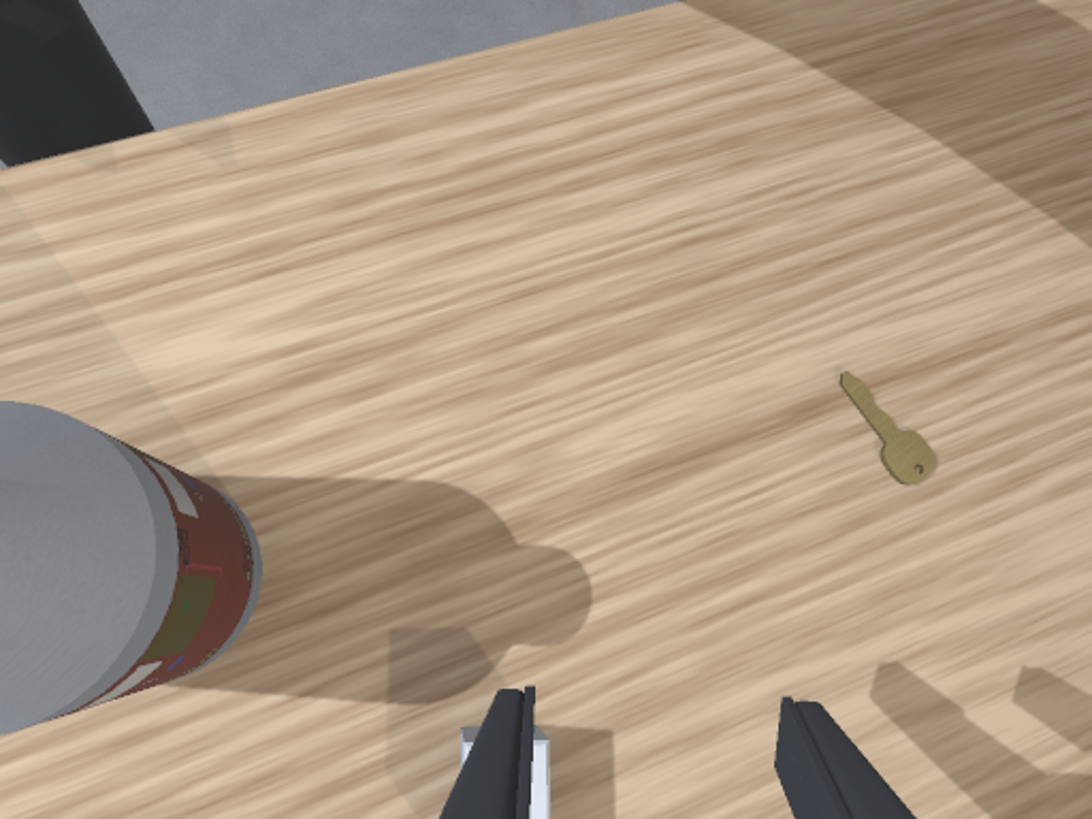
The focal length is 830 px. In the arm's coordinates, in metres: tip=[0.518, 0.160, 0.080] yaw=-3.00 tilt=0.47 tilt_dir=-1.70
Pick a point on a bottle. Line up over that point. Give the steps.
Bottle: pixel (107, 568)
Spot straight below the gripper: (532, 654)
Offset right in the image ≈ -0.100 m
Offset up in the image ≈ 0.021 m
Image right, in the arm's axes = (cos(yaw), sin(yaw)) = (cos(-3.00), sin(-3.00)) = (-0.990, -0.141)
Image up, in the arm's axes = (-sin(yaw), cos(yaw)) = (0.141, -0.990)
Move = offset right × image right + offset up × image up = -0.100 × (-0.990, -0.141) + 0.021 × (0.141, -0.990) = (0.102, -0.007) m
Target = tip + move = (0.518, 0.160) + (0.102, -0.007) = (0.620, 0.153) m
Distance to move = √(0.102² + (-0.007)²) = 0.102 m
Lined up before moving (within 0.02 m)? 0.102 ≥ 0.02, so no
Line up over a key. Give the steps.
Key: pixel (894, 440)
Spot straight below the gripper: (532, 654)
Offset right in the image ≈ 0.139 m
Offset up in the image ≈ 0.084 m
Image right, in the arm's axes = (cos(yaw), sin(yaw)) = (cos(-3.00), sin(-3.00)) = (-0.990, -0.141)
Image up, in the arm's axes = (-sin(yaw), cos(yaw)) = (0.141, -0.990)
Move = offset right × image right + offset up × image up = 0.139 × (-0.990, -0.141) + 0.084 × (0.141, -0.990) = (-0.126, -0.103) m
Target = tip + move = (0.518, 0.160) + (-0.126, -0.103) = (0.392, 0.057) m
Distance to move = √((-0.126)² + (-0.103)²) = 0.163 m
Lined up before moving (within 0.02 m)? 0.163 ≥ 0.02, so no
